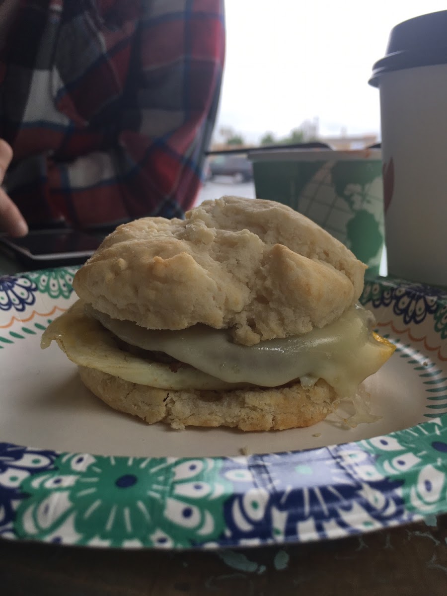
- Compute the real length of the bottom biscuit half at (215, 404). Give it in centimetres. Leave out the unit.
= 8.2
- The length of the green and white paper cup at (330, 193) is what? Give it in centimetres. Leave out the unit.
= 8.9
- The green and white paper cup at (330, 193) vs the bottom biscuit half at (215, 404), which is nearer the lens?
= bottom biscuit half
- I'd like the real length of the melted white cheese slice at (270, 358), please. Give it in centimetres. Leave out the unit.
= 9.9
- Measure the top biscuit half at (223, 270) for me, longest side. Give it in centimetres. Leave out the unit.
= 9.3
- Set the gripper width for the biscuit sandwich at (223, 318): how wide is it? Give it in centimetres. Leave out the unit.
= 10.5
- dist the bottom biscuit half at (215, 404) to the green and white paper cup at (330, 193)? Give it in centimetres. Leave out the unit.
= 20.1
- Can you tell how far the biscuit sandwich at (223, 318) is from the camera? Give it in centimetres. Leave out the unit.
= 21.1
